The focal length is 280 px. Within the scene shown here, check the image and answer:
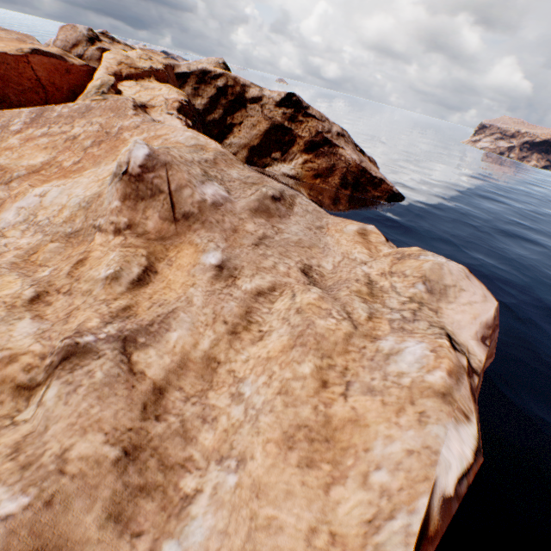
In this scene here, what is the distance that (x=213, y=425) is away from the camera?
637cm

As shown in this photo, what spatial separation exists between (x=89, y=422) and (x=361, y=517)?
18.2 ft

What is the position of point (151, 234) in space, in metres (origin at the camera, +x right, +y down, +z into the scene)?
(-4.57, -1.50, 10.11)

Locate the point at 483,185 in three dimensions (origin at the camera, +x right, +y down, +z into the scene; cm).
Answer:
(4872, -2108, 6456)

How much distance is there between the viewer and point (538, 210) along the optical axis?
55906mm

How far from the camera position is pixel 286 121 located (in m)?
37.8

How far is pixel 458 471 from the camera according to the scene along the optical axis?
5.05 m

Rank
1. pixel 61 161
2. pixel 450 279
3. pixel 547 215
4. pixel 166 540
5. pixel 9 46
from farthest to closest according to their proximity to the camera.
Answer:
1. pixel 547 215
2. pixel 9 46
3. pixel 61 161
4. pixel 450 279
5. pixel 166 540

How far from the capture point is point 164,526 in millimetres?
4875

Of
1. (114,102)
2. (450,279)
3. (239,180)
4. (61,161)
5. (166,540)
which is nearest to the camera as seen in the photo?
(166,540)

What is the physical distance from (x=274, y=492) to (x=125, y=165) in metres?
11.3

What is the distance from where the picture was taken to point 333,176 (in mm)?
38531

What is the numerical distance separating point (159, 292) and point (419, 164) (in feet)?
252

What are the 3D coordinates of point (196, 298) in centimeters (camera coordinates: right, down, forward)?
(-248, 72, 868)

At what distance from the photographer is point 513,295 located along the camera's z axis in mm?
25531

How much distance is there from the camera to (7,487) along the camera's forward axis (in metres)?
4.70

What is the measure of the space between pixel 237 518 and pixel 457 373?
536 centimetres

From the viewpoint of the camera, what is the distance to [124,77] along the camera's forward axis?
1094 inches

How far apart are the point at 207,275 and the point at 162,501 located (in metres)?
5.86

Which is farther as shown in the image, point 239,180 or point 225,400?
point 239,180

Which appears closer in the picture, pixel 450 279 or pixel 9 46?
pixel 450 279

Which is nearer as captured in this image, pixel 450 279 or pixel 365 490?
pixel 365 490

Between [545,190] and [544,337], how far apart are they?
8450 cm
